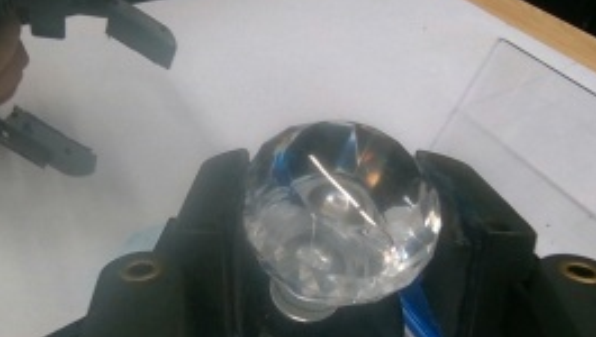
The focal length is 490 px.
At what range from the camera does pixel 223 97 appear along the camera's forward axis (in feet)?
1.223

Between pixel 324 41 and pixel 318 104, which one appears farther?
pixel 324 41

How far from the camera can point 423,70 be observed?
1.362 feet

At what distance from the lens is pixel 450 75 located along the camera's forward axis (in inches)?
16.20

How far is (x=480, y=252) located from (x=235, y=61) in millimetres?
360

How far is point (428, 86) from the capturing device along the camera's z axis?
39.9 cm

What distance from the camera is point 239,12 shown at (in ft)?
1.551

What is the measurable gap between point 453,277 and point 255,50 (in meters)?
0.368

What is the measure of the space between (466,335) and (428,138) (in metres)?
0.283

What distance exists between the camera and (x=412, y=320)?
0.228 meters

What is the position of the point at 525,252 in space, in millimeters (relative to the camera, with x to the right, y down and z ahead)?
(34, 13, 74)

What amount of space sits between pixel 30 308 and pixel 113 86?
7.56 inches

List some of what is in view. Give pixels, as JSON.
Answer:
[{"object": "clear faceted knob", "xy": [338, 212]}]

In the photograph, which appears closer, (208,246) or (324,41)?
(208,246)

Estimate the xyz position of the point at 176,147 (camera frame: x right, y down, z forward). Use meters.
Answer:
(-0.082, -0.014, 0.330)

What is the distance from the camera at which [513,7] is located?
55.0 centimetres

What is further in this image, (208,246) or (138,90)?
(138,90)

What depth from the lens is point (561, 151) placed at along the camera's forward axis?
0.909ft
